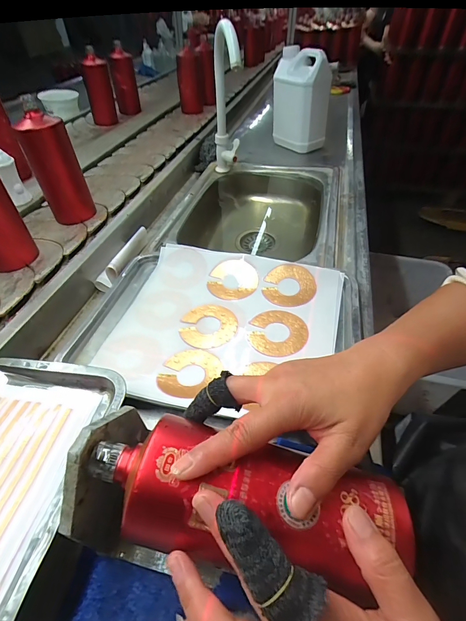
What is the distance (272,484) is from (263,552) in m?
0.053

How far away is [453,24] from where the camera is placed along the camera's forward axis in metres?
1.354

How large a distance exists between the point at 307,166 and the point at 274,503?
840 millimetres

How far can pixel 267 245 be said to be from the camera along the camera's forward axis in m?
0.712

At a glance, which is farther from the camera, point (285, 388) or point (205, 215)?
point (205, 215)

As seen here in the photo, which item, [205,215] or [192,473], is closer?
[192,473]

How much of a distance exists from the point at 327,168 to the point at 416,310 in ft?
2.134

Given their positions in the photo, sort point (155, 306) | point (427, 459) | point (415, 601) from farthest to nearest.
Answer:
point (155, 306)
point (427, 459)
point (415, 601)

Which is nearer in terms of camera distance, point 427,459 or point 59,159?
point 427,459

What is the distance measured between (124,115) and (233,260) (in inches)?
42.37

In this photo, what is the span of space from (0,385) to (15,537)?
0.548ft

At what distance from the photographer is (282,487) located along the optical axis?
0.655ft

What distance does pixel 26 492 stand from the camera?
0.280m

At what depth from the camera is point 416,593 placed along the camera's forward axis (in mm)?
163

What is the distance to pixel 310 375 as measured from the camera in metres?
0.235

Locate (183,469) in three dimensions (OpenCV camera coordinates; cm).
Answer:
(-2.9, 9.3, 18.7)

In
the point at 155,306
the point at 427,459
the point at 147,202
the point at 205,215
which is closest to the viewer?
the point at 427,459

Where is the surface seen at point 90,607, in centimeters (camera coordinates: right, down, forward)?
(-11.4, 23.9, 25.8)

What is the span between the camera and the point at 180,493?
192 mm

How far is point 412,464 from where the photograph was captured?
35.8 cm

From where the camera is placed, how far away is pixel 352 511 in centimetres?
19.0

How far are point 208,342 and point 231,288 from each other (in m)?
0.113

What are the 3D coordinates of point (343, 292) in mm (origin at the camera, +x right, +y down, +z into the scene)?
(172, -28, 501)
